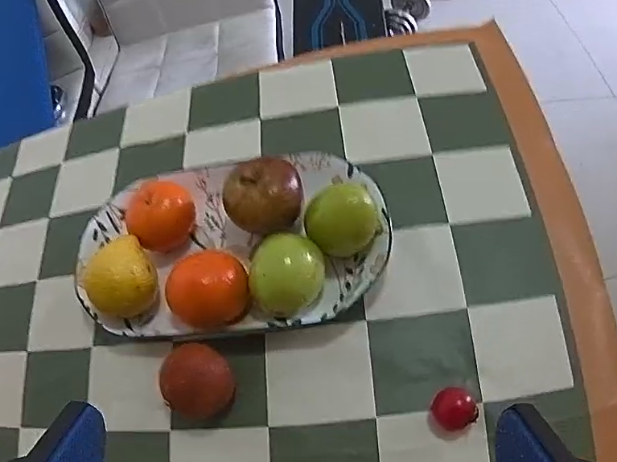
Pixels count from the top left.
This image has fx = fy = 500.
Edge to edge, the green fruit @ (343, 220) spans 0.052m.
